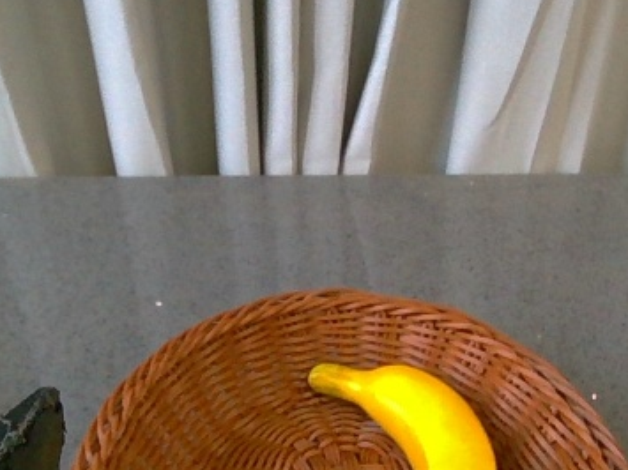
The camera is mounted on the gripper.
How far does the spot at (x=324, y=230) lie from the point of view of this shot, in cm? 59 centimetres
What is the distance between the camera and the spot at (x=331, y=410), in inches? 15 inches
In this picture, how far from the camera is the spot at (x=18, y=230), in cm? 59 centimetres
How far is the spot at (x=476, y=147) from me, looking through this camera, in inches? 25 inches
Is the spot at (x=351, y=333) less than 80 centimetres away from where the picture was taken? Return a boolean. true
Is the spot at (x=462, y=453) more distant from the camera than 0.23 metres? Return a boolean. true
